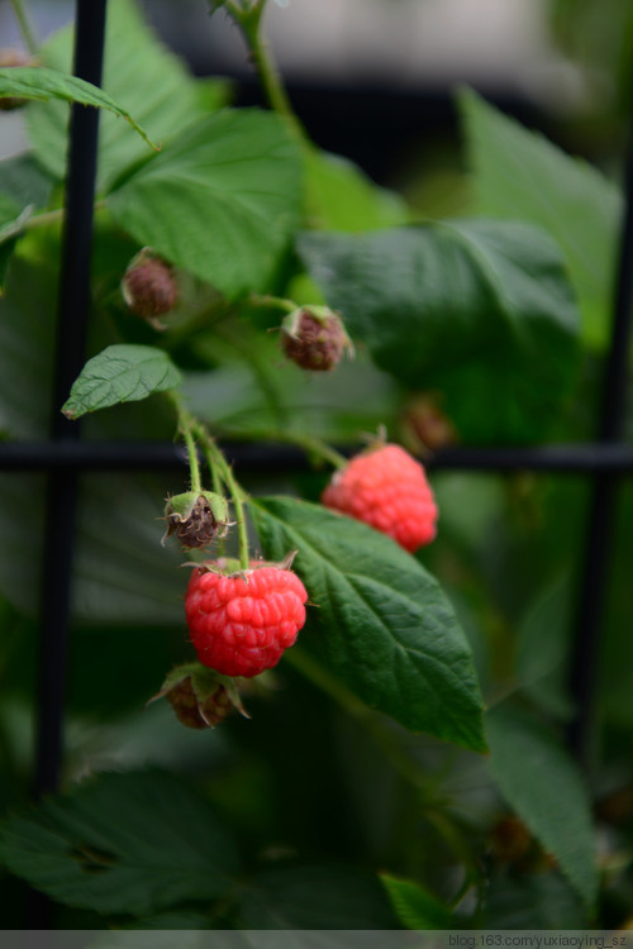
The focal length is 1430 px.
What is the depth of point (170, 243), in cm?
23.9
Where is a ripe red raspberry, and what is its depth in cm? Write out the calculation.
Pixel: (244, 618)
Endpoints: (191, 634), (307, 597)
Size in pixels = √((307 - 191)² + (634 - 597)²) = 122 px
True size ≈ 1.8 cm
Depth = focal length · true size / size in pixels = 1430 · 1.8 / 122 = 21.1 cm
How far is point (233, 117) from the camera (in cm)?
24.2
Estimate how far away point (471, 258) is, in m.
0.260
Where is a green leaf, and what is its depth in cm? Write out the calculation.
Pixel: (461, 316)
Endpoints: (304, 235), (570, 382)
Size in pixels = √((570 - 304)² + (382 - 235)²) = 304 px
True size ≈ 5.6 cm
Depth = focal length · true size / size in pixels = 1430 · 5.6 / 304 = 26.3 cm
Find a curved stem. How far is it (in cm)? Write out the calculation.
Pixel: (214, 467)
Endpoints: (172, 389), (250, 564)
Size in pixels = √((250 - 172)² + (564 - 389)²) = 192 px
True size ≈ 3.1 cm
Depth = focal length · true size / size in pixels = 1430 · 3.1 / 192 = 23.1 cm
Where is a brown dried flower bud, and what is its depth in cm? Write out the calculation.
Pixel: (200, 696)
Endpoints: (162, 685), (246, 713)
Size in pixels = √((246 - 162)² + (713 - 685)²) = 89 px
True size ≈ 1.4 cm
Depth = focal length · true size / size in pixels = 1430 · 1.4 / 89 = 22.5 cm
